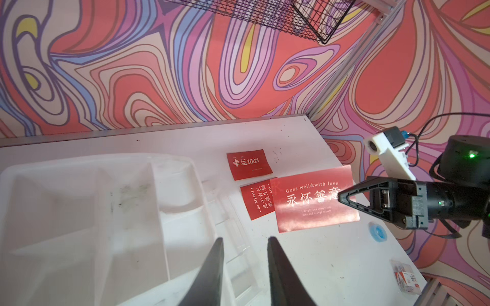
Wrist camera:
> Find the true width of the red card at (249, 165). Use centimetres.
8.9
> Which sits in front relative to the camera, the red postcard at (308, 207) or the white organizer?
white organizer
> Please tell me the depth of the red card at (249, 165) as seen from the camera. Use centimetres.
57.7
